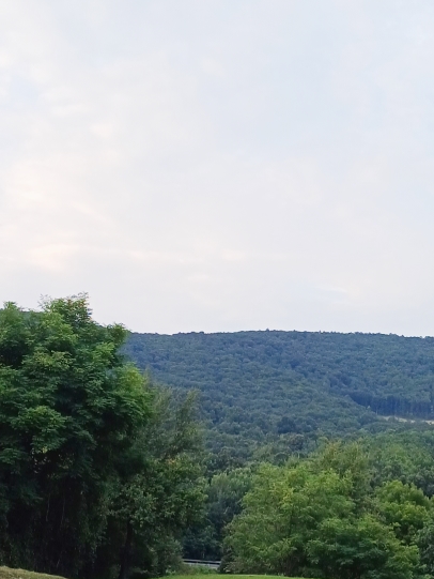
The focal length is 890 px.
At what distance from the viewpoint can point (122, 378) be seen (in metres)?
32.3

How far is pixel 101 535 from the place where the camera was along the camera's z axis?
3612 cm

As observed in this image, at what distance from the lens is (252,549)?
54693mm

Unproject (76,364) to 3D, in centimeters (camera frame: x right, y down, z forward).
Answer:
(-493, 272, 3198)

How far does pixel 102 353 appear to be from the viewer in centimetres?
3256

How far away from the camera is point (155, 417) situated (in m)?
39.7

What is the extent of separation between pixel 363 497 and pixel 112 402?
120 ft

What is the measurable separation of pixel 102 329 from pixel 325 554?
20.6 meters

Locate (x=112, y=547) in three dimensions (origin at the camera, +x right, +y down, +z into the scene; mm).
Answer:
(-4548, 11337, 38731)

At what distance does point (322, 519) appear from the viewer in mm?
49266

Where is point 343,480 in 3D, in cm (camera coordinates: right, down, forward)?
(822, 1240, 5667)

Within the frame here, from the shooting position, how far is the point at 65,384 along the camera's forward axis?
1235 inches

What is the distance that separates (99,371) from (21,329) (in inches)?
142

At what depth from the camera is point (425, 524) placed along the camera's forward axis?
59.1m

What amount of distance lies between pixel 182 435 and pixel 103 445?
24817 mm

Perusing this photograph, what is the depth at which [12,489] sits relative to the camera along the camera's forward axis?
1229 inches

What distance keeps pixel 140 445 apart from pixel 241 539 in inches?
993

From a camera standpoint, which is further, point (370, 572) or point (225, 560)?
point (225, 560)

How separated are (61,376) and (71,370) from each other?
422 millimetres
